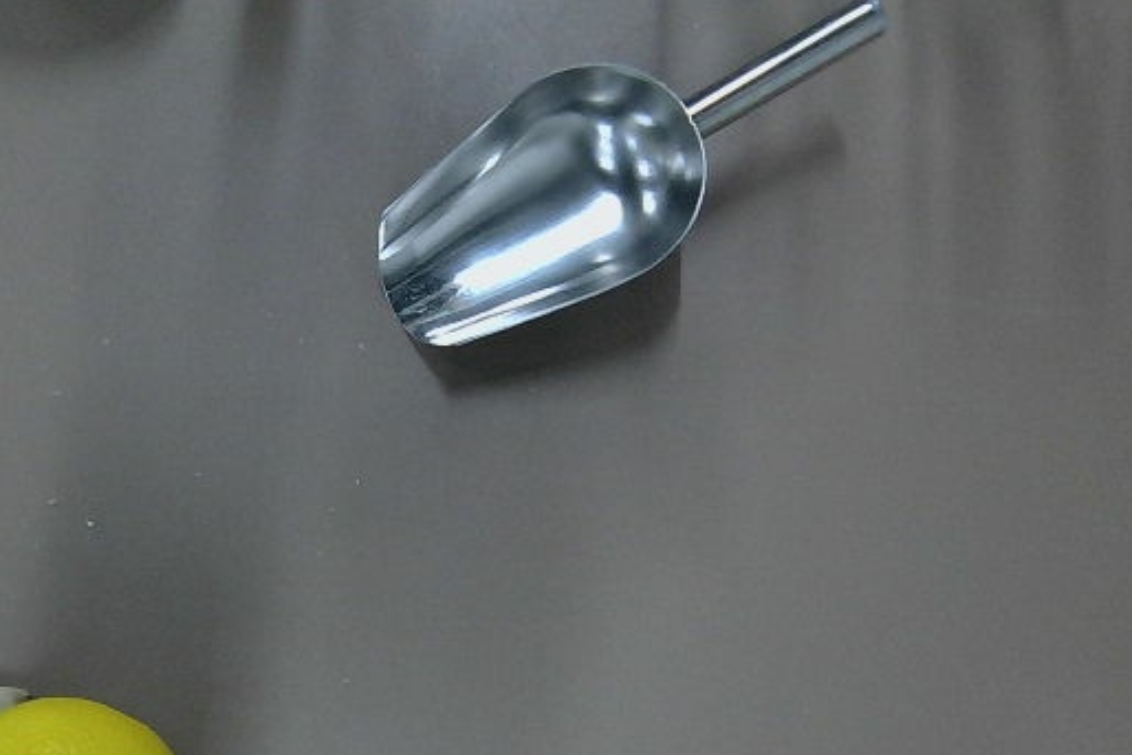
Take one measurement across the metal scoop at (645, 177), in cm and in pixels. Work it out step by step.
Real span: about 8.6 cm
Edges: (596, 67), (676, 246)
Apparent span = sqrt((676 - 596)^2 + (246 - 67)^2) = 196 px
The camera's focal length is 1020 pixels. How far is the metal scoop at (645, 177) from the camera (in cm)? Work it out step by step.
Depth = focal length * real span / apparent span = 1020 * 8.6 / 196 = 44.8 cm
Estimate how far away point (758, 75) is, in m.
0.43
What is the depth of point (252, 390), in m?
0.46
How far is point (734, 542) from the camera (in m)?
0.45
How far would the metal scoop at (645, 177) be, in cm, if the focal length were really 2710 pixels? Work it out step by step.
Depth = focal length * real span / apparent span = 2710 * 8.6 / 196 = 118.9 cm
